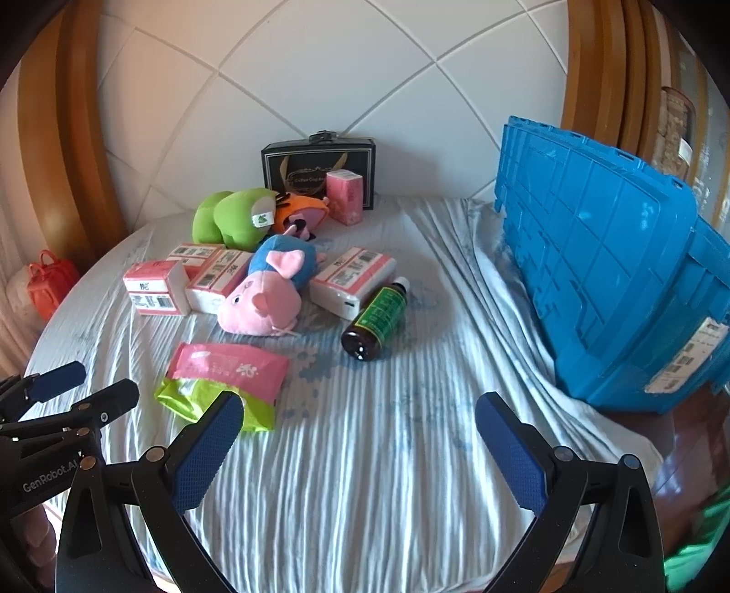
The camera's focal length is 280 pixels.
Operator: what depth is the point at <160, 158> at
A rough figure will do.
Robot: 60 centimeters.
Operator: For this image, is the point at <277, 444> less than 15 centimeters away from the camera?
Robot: No.
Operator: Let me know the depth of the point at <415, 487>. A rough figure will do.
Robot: 23 centimeters.
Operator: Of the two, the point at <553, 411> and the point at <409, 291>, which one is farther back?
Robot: The point at <409, 291>.
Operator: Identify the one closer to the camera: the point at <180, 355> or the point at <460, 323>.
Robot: The point at <180, 355>.
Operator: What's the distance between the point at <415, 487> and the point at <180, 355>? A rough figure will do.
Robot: 33 centimeters.
